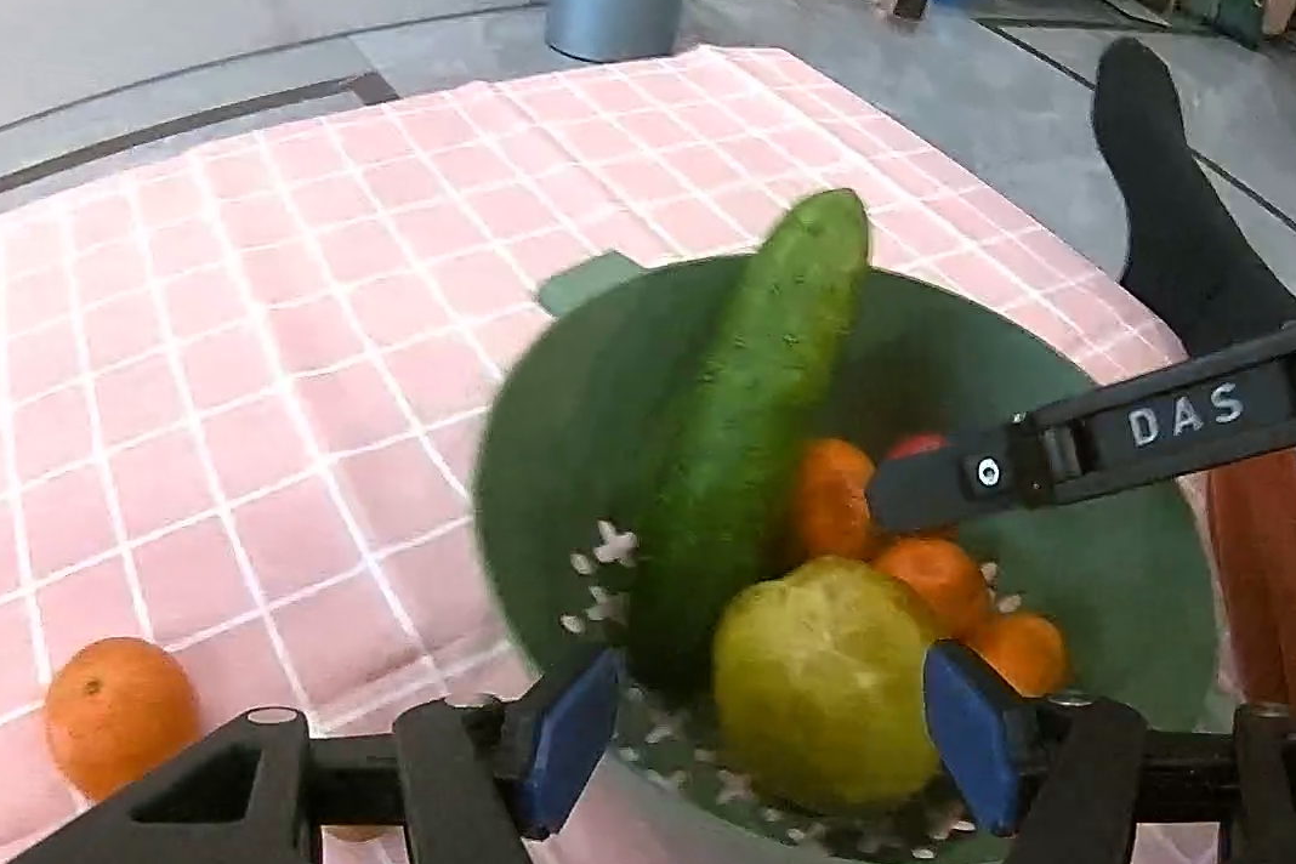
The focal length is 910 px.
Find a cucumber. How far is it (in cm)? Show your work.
Position in the image: (706, 530)
Edge pixels: (661, 693), (814, 194)
Size in the image = √((814 - 661)² + (693 - 194)²) = 522 px
Physical size ≈ 14.9 cm
Depth = focal length · physical size / size in the image = 910 · 14.9 / 522 = 26.0 cm
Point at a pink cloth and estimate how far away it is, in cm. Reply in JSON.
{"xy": [188, 398], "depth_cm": 28.8}
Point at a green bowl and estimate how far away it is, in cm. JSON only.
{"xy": [1118, 574], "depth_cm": 26.0}
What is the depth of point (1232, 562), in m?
0.331
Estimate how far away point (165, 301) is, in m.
0.319
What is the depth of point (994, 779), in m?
0.106
